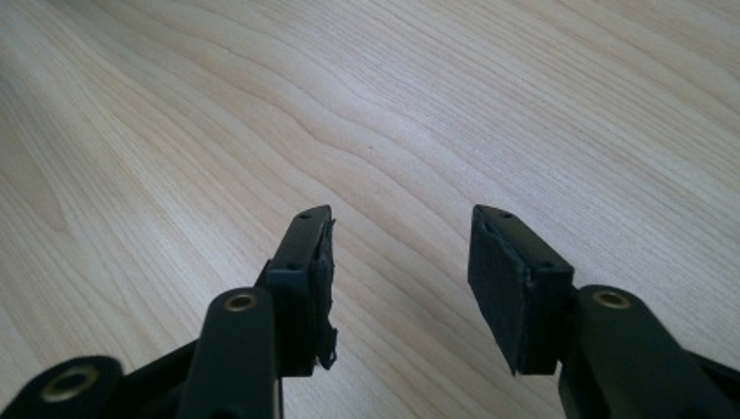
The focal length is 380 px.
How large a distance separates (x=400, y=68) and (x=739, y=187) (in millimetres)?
139

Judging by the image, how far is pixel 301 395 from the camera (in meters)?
0.138

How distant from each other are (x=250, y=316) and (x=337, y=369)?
0.283 feet

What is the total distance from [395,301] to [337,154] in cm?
6.6

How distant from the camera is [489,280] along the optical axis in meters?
0.088

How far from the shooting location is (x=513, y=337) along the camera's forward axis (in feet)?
0.247

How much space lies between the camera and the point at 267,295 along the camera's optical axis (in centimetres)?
6.9

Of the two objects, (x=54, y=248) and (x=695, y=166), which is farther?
(x=54, y=248)

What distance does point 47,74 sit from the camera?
0.651ft

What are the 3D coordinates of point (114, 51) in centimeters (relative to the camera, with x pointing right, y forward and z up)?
(-13.4, 19.7, 8.3)

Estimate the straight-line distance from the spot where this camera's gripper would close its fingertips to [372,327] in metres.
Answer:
0.048

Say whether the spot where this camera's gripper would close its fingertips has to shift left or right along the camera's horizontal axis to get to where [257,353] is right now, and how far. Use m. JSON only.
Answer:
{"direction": "left", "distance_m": 0.025}

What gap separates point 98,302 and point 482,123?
17.8cm

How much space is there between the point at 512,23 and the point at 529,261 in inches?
5.60

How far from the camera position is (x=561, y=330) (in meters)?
0.072

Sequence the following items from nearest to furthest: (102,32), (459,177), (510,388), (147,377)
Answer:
(147,377) → (510,388) → (459,177) → (102,32)

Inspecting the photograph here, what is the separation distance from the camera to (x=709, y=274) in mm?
133

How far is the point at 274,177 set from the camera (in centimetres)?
16.5

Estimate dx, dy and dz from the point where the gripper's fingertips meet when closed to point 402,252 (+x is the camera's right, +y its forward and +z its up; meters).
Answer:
(0.004, 0.036, -0.010)

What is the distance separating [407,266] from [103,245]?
13.3 centimetres

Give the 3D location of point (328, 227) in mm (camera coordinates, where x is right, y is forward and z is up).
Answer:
(-10, 97, -5)

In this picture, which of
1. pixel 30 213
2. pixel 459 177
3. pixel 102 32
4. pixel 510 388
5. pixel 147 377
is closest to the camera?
pixel 147 377

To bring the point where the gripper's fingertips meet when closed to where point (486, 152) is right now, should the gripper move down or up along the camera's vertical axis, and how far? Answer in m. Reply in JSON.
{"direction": "up", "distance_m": 0.030}

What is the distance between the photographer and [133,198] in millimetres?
170

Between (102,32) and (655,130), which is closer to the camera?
(655,130)

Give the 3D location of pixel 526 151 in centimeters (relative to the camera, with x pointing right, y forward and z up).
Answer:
(6.4, 15.4, 2.4)

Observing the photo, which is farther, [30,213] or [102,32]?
[102,32]
